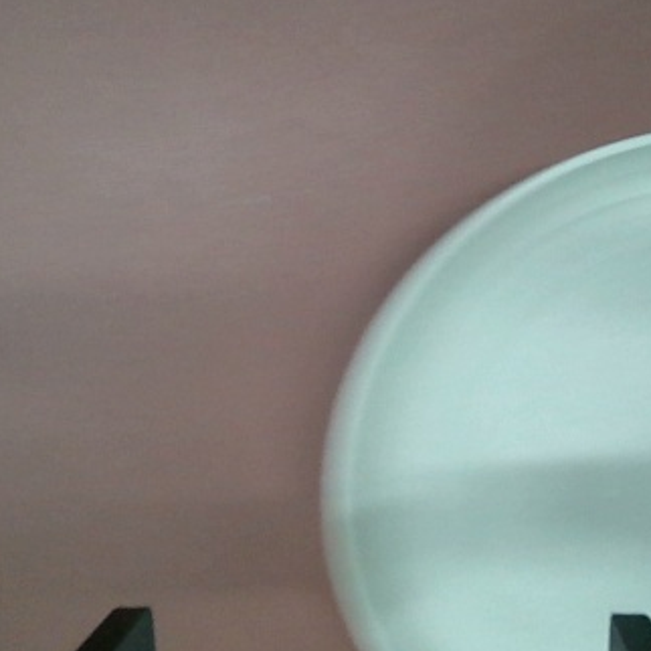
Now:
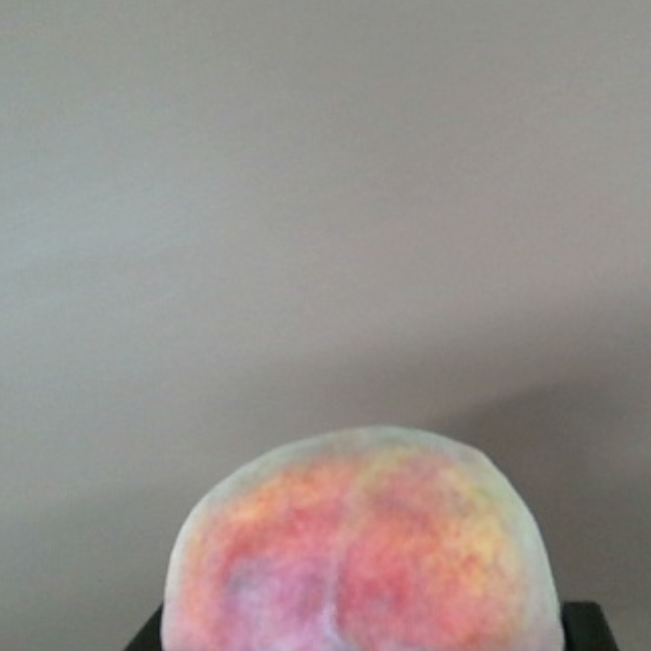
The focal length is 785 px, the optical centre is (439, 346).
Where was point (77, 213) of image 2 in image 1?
out of view
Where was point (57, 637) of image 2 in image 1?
out of view
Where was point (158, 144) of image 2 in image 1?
out of view
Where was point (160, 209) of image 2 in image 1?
out of view
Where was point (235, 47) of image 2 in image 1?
out of view
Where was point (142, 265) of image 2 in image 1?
out of view
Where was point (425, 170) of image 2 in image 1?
out of view
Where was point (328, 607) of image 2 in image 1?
out of view
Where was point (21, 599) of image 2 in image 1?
out of view
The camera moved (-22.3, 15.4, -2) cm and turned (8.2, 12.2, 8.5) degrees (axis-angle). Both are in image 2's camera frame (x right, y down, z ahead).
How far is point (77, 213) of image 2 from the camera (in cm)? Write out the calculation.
Same point in image 1: out of view, so can't triangulate
Depth ~ 24.0 cm
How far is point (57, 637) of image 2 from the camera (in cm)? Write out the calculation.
Same point in image 1: out of view, so can't triangulate
Depth ~ 24.6 cm
